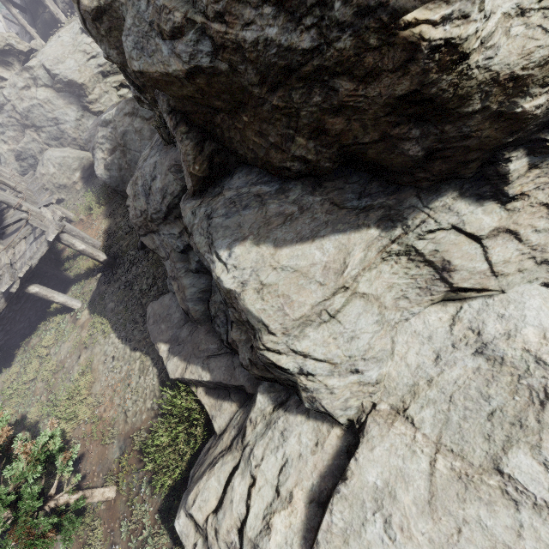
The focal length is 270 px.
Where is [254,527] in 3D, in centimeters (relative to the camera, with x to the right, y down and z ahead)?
(-27, 338, 368)

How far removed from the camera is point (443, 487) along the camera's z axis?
2.93 metres

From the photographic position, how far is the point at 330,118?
3010 mm

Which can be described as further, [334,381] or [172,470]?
[172,470]

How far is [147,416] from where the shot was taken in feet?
23.8

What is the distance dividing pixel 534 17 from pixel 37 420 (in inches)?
554

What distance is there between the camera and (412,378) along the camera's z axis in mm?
3592

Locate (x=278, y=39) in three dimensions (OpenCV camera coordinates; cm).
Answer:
(4, -215, 251)

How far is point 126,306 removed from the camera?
382 inches

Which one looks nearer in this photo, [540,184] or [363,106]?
[363,106]

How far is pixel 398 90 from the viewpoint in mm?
2414

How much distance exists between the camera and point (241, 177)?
176 inches

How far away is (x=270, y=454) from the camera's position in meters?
4.06

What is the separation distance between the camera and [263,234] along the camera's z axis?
13.0ft

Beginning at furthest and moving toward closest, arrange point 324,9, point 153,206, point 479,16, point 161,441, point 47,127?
1. point 47,127
2. point 153,206
3. point 161,441
4. point 324,9
5. point 479,16

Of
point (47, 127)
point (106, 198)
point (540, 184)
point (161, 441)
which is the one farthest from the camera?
point (47, 127)

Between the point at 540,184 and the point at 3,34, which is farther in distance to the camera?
the point at 3,34

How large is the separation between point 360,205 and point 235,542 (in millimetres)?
4959

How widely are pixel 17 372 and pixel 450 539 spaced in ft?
49.7

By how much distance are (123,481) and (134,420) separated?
1320 millimetres

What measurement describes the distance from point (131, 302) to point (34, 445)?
546 cm

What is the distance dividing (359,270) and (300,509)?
10.5 ft

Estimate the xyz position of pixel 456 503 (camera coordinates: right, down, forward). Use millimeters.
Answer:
(1882, 2369, 2834)
